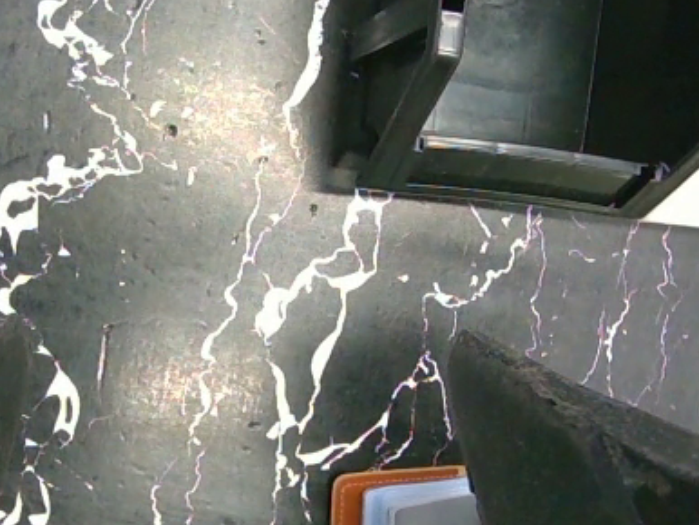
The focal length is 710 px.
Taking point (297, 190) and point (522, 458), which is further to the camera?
point (297, 190)

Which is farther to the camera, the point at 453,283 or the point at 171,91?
the point at 453,283

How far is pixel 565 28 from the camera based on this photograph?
313 millimetres

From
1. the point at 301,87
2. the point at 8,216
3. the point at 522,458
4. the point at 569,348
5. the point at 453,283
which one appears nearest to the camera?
the point at 522,458

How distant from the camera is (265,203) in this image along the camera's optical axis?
0.917 feet

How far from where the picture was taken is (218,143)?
0.888 feet

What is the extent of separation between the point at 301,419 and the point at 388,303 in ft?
0.20

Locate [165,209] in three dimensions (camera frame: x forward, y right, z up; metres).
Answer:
(0.267, -0.071, 0.020)

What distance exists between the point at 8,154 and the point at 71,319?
66 mm

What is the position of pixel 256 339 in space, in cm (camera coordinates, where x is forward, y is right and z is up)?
(28.4, -3.8, -3.1)

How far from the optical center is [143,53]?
10.15 inches

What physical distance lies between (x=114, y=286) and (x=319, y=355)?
0.09m

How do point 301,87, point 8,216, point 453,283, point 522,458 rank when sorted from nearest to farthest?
point 522,458 → point 8,216 → point 301,87 → point 453,283

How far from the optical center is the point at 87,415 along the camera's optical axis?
0.27 metres

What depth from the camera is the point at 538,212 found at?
320 millimetres

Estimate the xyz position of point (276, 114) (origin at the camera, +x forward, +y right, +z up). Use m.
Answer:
(0.277, -0.029, 0.058)

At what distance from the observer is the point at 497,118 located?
1.009 ft

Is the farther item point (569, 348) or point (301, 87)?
point (569, 348)

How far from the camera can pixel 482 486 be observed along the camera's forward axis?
0.13 m

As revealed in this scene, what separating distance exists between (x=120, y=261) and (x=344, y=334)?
96 mm

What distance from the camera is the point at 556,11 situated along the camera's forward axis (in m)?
0.31

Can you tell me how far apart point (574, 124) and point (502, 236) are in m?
0.06

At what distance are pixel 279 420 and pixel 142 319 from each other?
0.232 feet
